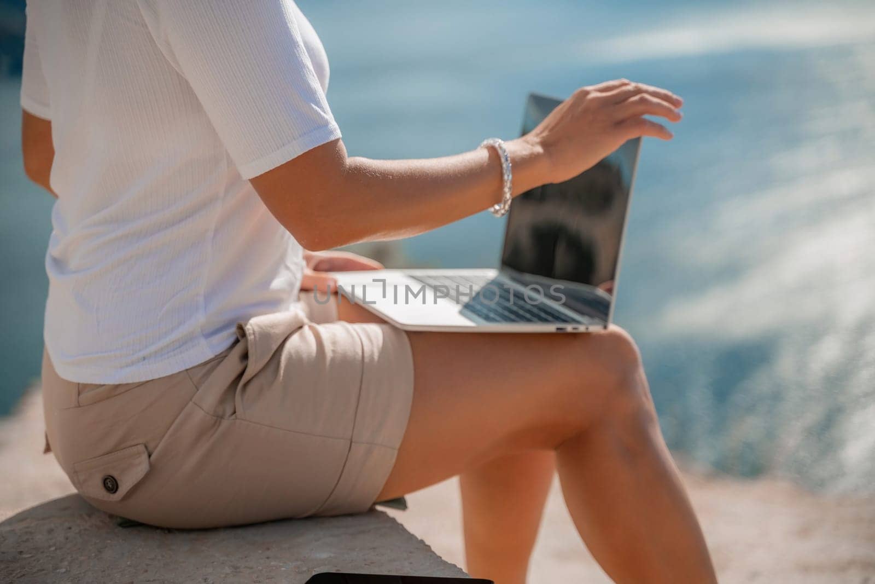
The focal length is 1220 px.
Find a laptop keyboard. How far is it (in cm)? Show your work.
Position in the image: (494, 300)
Edge pixels: (408, 274), (583, 321)
Apparent span = sqrt((583 - 408)^2 + (321 - 274)^2) = 181 px
True span ≈ 20.1 cm
Depth = focal length * true span / apparent span = 1220 * 20.1 / 181 = 135.5 cm
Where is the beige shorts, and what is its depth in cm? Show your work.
Position in the image: (243, 426)
Edge pixels: (59, 461), (410, 392)
Apparent span = sqrt((410 - 59)^2 + (461 - 392)^2) = 358 px
True span ≈ 34.2 cm
Depth = focal length * true span / apparent span = 1220 * 34.2 / 358 = 116.5 cm
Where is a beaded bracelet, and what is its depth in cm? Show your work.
Position in the image: (505, 177)
Edge pixels: (498, 138), (505, 214)
Apparent span = sqrt((505 - 498)^2 + (214 - 138)^2) = 76 px
True span ≈ 7.5 cm
Depth = focal length * true span / apparent span = 1220 * 7.5 / 76 = 120.4 cm
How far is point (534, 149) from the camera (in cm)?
121.7
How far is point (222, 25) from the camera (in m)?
1.02
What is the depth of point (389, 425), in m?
1.17
